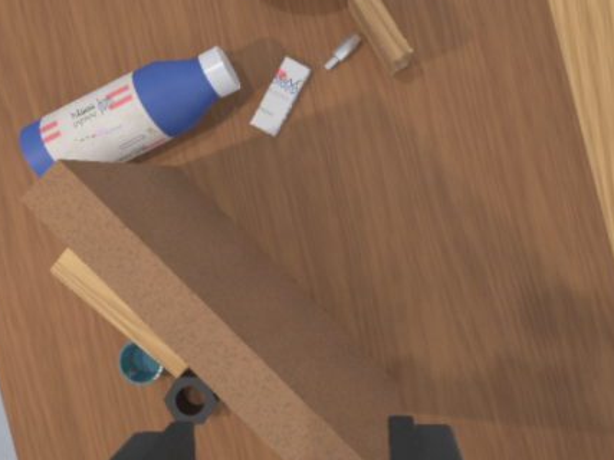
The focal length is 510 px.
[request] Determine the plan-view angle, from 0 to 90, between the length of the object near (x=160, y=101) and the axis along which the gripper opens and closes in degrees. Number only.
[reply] 24
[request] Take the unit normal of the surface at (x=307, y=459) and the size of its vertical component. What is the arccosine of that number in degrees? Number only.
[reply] 0
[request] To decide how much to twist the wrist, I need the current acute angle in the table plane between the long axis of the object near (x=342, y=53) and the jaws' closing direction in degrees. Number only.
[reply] 42
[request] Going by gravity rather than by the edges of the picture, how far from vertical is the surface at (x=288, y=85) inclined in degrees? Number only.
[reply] 90
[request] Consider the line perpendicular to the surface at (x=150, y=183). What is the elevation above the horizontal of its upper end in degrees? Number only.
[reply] 0
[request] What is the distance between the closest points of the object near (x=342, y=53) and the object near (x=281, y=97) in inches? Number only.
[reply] 0.4
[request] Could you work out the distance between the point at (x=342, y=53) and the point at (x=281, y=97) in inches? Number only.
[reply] 2.0
